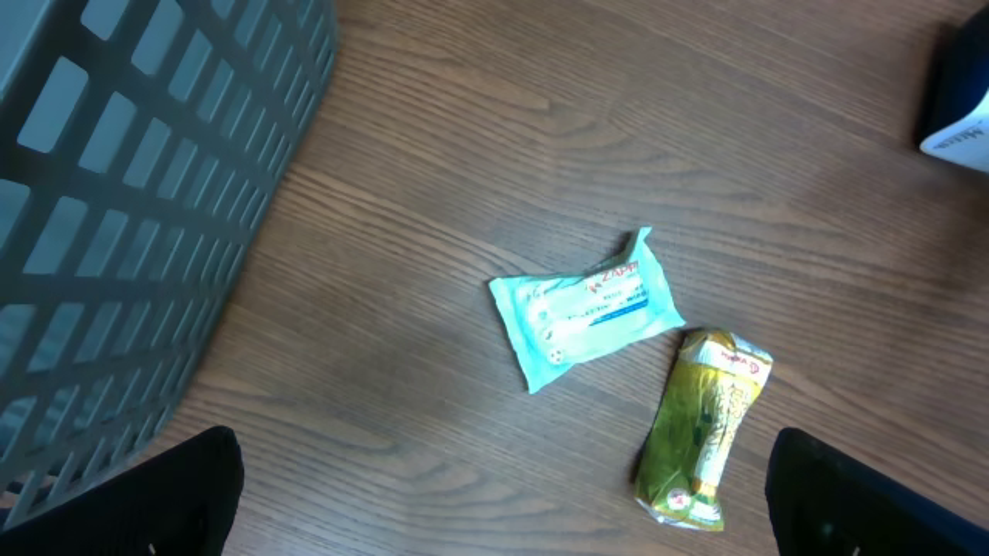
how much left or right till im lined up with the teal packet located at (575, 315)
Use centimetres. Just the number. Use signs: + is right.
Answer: 5.5
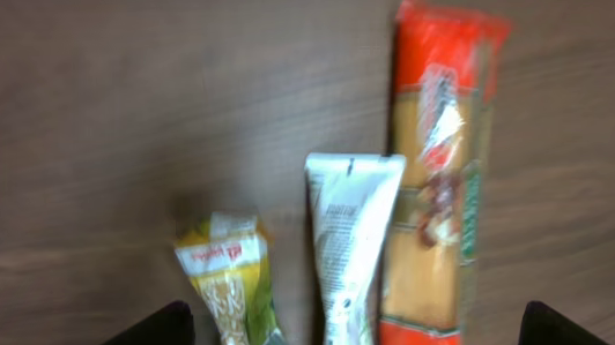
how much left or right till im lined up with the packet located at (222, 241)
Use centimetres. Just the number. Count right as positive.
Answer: -8.1
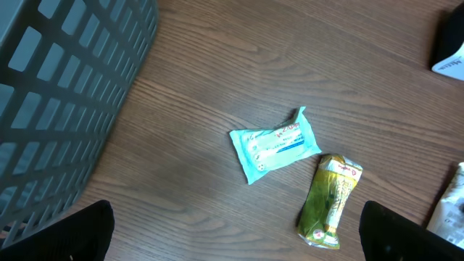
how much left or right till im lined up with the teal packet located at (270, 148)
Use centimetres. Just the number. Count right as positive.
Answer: 5.5
